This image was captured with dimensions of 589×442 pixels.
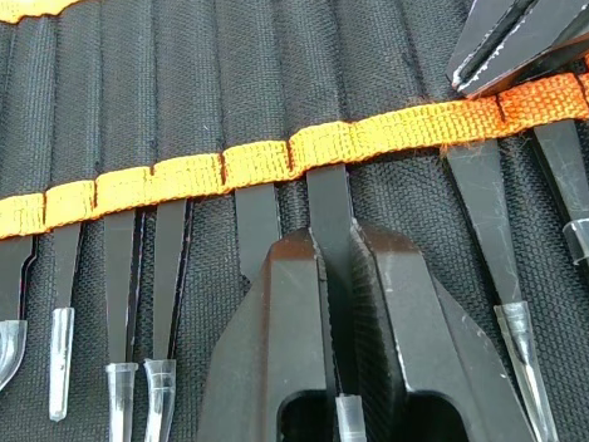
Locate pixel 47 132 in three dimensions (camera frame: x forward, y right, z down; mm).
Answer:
(123, -63, -22)

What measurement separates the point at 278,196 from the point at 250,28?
0.043m

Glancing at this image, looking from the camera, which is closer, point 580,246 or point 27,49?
point 580,246

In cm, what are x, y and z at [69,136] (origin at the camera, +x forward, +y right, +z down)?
(12.4, -5.8, -2.2)

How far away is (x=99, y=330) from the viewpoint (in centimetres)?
11.3

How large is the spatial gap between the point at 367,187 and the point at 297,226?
0.018 meters

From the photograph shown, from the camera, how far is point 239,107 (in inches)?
4.41

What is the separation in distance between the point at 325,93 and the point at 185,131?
0.034 metres

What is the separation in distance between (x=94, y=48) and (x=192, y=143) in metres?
0.045

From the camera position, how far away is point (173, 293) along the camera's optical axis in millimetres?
107

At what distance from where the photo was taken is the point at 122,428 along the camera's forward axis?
4.13 inches

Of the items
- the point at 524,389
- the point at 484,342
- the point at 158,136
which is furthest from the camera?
the point at 158,136

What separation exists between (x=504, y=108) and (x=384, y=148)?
1.02 inches

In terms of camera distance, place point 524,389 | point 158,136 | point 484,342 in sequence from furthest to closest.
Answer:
point 158,136 > point 524,389 > point 484,342

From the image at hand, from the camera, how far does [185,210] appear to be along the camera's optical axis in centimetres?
11.0

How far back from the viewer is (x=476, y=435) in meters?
0.056

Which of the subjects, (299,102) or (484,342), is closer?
(484,342)

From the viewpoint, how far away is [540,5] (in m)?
0.088

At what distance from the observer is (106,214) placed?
0.116 m

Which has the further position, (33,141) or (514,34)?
(33,141)

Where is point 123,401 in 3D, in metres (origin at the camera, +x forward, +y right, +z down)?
(0.107, -0.037, 0.038)

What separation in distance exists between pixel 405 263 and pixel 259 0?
7.9 centimetres

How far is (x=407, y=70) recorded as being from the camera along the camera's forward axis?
10.7 cm
